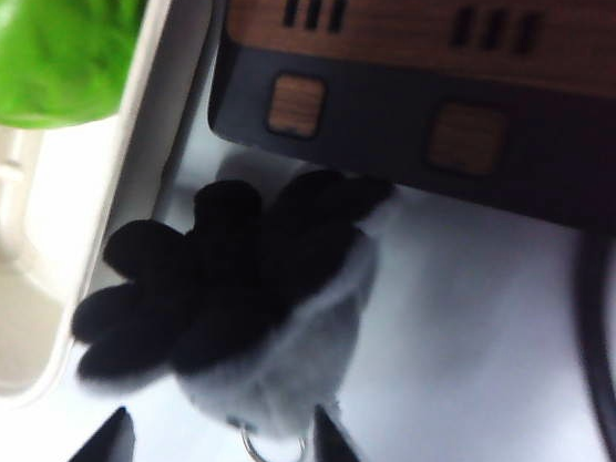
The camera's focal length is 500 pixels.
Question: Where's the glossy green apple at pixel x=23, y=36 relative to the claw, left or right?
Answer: Left.

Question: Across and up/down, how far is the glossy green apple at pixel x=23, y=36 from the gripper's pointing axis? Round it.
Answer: 5 cm to the left, 5 cm up.

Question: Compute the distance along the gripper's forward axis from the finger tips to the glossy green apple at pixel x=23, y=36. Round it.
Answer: 6 cm.

